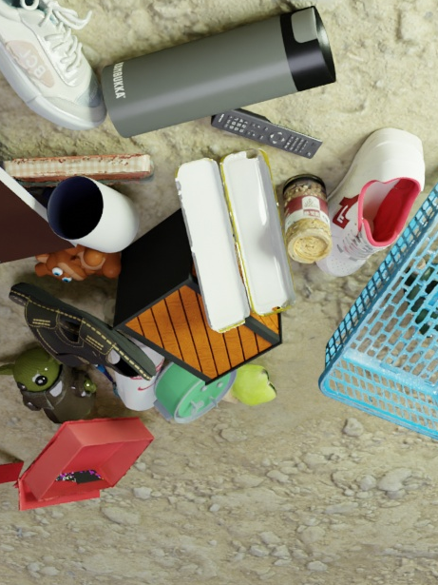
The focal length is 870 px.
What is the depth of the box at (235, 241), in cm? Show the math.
Edge pixels: (206, 157), (243, 323)
Actual size across the line of sight ≈ 20.7 cm
Apparent size = √((243 − 206)² + (323 − 157)²) = 170 px
Distance from the camera = focal length × actual size / apparent size = 870 × 20.7 / 170 = 105.9 cm
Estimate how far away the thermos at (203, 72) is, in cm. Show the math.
Edge pixels: (104, 105), (329, 43)
Actual size across the line of sight ≈ 25.2 cm
Apparent size = √((329 − 104)² + (105 − 43)²) = 233 px
Distance from the camera = focal length × actual size / apparent size = 870 × 25.2 / 233 = 94.1 cm
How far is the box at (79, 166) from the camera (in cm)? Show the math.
Edge pixels: (7, 172), (153, 166)
Actual size across the line of sight ≈ 18.1 cm
Apparent size = √((153 − 7)² + (172 − 166)²) = 146 px
Distance from the camera = focal length × actual size / apparent size = 870 × 18.1 / 146 = 107.9 cm
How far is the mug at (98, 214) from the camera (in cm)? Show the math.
Edge pixels: (47, 214), (137, 214)
Actual size across the line of sight ≈ 11.3 cm
Apparent size = 137 − 47 = 90 px
Distance from the camera = focal length × actual size / apparent size = 870 × 11.3 / 90 = 109.2 cm
